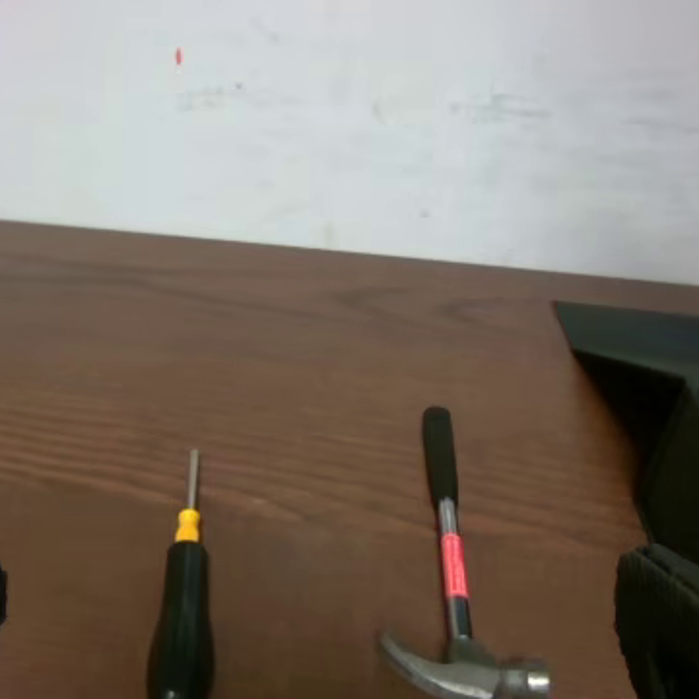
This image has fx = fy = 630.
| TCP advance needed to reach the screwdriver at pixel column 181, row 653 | 0.095 meters. |
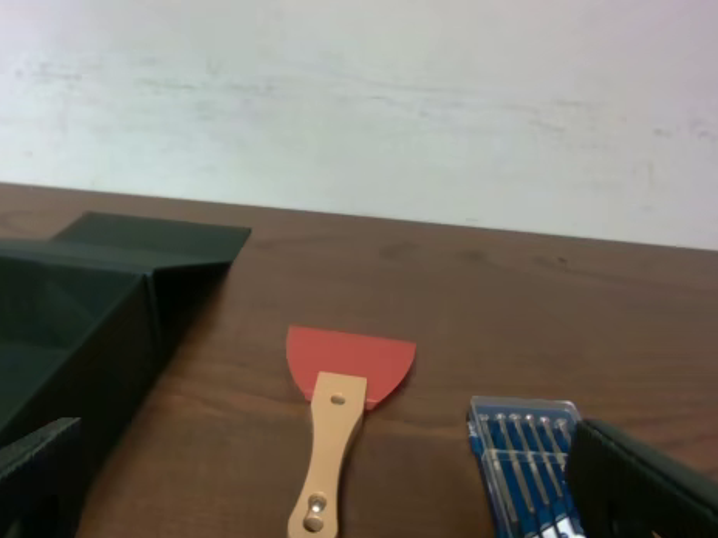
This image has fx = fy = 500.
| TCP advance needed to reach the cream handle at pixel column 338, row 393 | 0.196 meters. |
